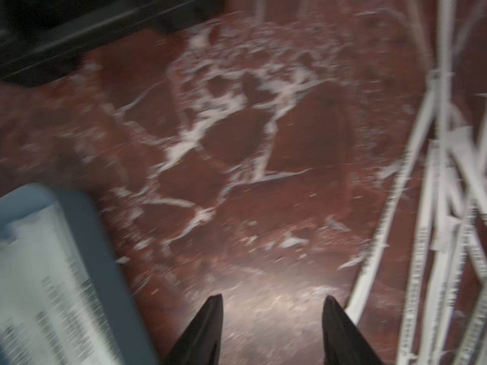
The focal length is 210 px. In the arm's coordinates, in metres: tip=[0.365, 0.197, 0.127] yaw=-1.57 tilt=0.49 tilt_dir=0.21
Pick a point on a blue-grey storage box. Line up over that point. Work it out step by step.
Blue-grey storage box: pixel (32, 197)
Where the gripper would land: (284, 243)
Offset right in the picture ~ -0.246 m
Offset up in the picture ~ 0.040 m
Picture right, in the arm's axes = (cos(yaw), sin(yaw)) = (cos(-1.57), sin(-1.57)) = (0.001, -1.000)
Picture up, in the arm's axes = (-sin(yaw), cos(yaw)) = (1.000, 0.001)
Move = offset right * picture right + offset up * picture up = -0.246 * (0.001, -1.000) + 0.040 * (1.000, 0.001) = (0.040, 0.246) m
New position = tip + move = (0.365, 0.197) + (0.040, 0.246) = (0.405, 0.443) m
Length of the move = sqrt(0.040**2 + 0.246**2) = 0.249 m
Already lined up (within 0.02 m)? 0.249 >= 0.02, so no
